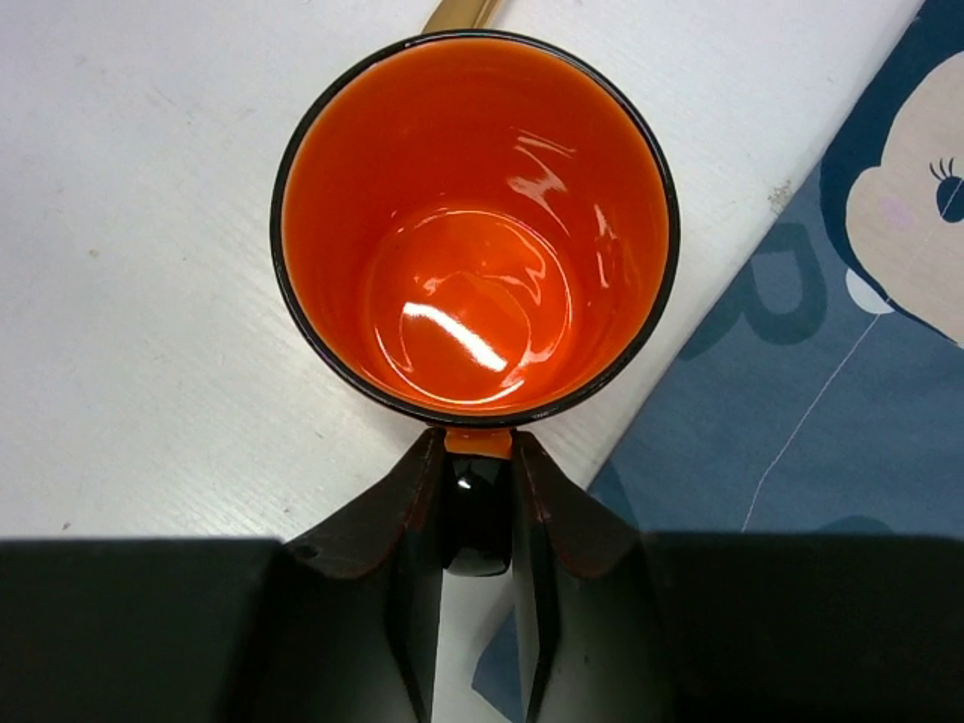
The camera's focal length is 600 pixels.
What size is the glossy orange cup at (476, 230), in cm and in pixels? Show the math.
Physical span ≈ 8.4 cm
Opposite edges: (331, 85), (618, 371)
Apparent span = sqrt((618 - 331)^2 + (371 - 85)^2) = 405 px
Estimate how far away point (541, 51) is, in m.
0.12
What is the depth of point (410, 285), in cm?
16.5
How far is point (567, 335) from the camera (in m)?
0.16
